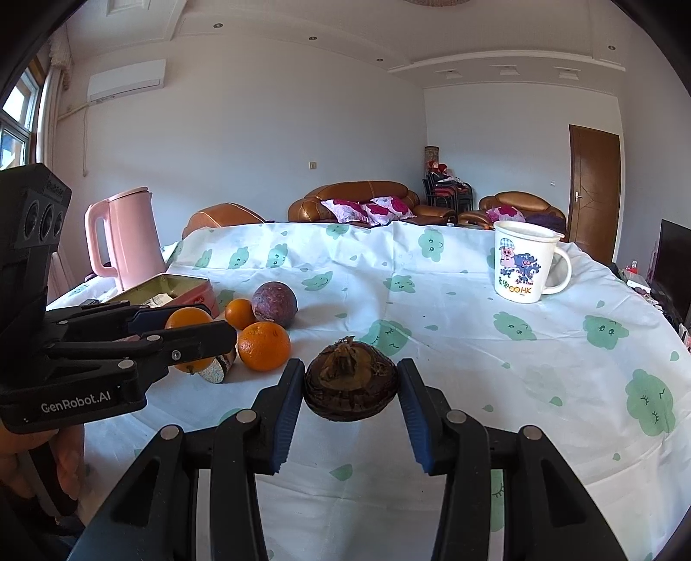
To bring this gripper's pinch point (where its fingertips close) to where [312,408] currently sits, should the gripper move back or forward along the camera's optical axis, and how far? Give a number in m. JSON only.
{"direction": "back", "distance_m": 0.023}

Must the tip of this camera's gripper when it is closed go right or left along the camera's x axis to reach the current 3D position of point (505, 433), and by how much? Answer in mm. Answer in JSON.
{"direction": "right", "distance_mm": 50}

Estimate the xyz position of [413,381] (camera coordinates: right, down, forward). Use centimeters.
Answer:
(2.5, 3.3, 9.9)

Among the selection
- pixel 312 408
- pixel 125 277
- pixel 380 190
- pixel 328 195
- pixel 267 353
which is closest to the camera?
pixel 312 408

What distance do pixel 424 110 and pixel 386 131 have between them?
1.297 m

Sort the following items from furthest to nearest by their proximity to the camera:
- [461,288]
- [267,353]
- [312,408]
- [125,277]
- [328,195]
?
[328,195] → [125,277] → [461,288] → [267,353] → [312,408]

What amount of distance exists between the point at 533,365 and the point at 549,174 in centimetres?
431.7

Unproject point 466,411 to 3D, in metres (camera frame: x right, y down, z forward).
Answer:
(0.083, 0.081, 0.163)

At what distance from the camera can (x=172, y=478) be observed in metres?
0.044

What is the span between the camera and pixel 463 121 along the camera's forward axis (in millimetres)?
3478

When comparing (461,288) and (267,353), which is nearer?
(267,353)

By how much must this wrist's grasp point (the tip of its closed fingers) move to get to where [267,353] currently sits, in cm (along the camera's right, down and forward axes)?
(-6.8, 0.9, 7.8)

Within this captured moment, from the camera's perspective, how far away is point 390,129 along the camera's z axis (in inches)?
136.40

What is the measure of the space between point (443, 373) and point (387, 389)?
11.6 centimetres

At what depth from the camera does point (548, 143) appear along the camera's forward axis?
2628 millimetres

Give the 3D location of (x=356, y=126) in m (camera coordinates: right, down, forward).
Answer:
(0.095, -2.322, 3.072)

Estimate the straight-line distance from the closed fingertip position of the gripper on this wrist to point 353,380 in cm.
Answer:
2.7

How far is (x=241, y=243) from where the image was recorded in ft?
1.733

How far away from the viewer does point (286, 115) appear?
95.01 inches

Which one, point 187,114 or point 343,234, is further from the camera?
point 187,114

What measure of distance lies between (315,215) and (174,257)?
220.1cm

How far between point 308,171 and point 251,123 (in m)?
0.916

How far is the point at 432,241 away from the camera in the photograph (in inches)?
16.85

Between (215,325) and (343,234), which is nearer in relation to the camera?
(215,325)

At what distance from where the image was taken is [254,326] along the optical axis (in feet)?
0.722

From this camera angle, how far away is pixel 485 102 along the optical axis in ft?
9.981

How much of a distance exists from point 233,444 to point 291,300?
0.217 meters
